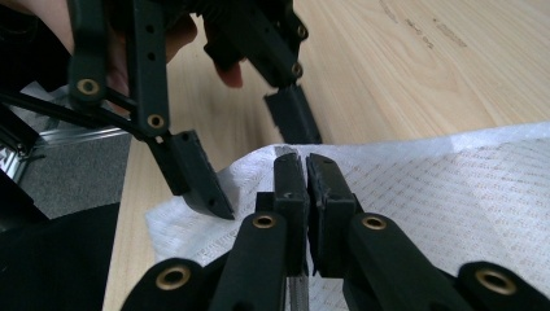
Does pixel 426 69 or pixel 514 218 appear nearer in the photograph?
pixel 514 218

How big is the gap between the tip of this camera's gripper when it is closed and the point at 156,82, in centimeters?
6.8

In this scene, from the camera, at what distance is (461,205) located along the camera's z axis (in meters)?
0.160

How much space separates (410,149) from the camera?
0.577 ft

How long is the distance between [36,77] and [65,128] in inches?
8.46

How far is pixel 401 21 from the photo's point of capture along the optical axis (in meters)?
0.284

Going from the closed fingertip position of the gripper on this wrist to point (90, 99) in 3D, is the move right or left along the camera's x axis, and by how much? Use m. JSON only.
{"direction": "left", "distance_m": 0.077}

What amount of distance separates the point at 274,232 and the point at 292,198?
0.011 metres

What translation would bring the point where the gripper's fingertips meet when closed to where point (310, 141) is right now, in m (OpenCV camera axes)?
(0.012, -0.014, 0.049)

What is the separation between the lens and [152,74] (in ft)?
0.378

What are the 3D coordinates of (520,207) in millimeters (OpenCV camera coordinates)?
(138, 29, 156)

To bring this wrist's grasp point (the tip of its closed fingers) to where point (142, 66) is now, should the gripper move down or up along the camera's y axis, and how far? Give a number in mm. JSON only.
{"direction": "up", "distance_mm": 42}

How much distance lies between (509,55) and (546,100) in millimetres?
57

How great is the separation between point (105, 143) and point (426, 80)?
118.6 centimetres

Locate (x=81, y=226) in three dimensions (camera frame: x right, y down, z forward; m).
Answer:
(-0.160, 0.059, 0.232)

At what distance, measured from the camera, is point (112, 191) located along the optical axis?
3.189 feet

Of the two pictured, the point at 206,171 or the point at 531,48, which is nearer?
the point at 206,171

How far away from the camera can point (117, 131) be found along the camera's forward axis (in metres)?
1.135

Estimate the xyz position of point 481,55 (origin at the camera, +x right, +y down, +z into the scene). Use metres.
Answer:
(0.178, -0.086, 0.241)

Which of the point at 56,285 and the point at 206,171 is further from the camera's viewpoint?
the point at 56,285

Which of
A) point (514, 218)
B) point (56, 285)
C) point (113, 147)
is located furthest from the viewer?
point (113, 147)

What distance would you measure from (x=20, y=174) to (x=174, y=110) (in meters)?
1.200

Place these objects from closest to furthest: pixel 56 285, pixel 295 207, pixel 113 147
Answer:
pixel 295 207, pixel 56 285, pixel 113 147

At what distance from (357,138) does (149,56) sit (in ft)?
0.466

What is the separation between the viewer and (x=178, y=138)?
0.119 m

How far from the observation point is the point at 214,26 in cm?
15.2

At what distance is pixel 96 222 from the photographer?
0.240 meters
